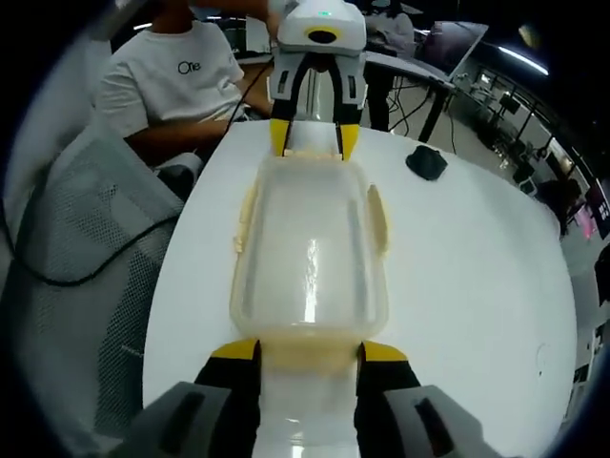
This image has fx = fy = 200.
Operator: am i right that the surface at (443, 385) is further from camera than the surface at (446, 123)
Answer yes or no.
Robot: No.
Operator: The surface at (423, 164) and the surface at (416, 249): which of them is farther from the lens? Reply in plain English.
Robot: Ranking the surface at (423, 164) and the surface at (416, 249) by depth, the farther comes out as the surface at (423, 164).
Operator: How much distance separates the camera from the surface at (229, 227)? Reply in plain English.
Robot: The range from the camera to the surface at (229, 227) is 8.0 in.
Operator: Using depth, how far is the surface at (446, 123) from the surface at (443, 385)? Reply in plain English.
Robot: Measured in 3D, the distance from the surface at (446, 123) to the surface at (443, 385) is 150.2 in.
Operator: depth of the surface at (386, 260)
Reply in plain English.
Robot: The distance from the camera to the surface at (386, 260) is 7.7 in.
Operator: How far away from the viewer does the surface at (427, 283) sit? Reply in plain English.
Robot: The image puts the surface at (427, 283) at a depth of 7.3 in.
